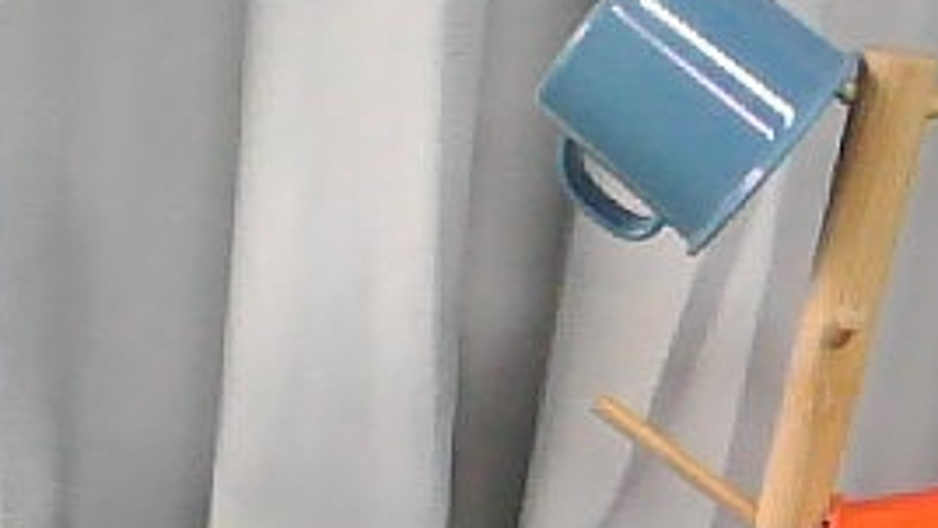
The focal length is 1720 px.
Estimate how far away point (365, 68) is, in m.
0.649
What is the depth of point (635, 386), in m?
0.676
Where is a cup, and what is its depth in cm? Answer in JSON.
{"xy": [687, 82], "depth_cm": 47.0}
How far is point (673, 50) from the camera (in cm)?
47.1
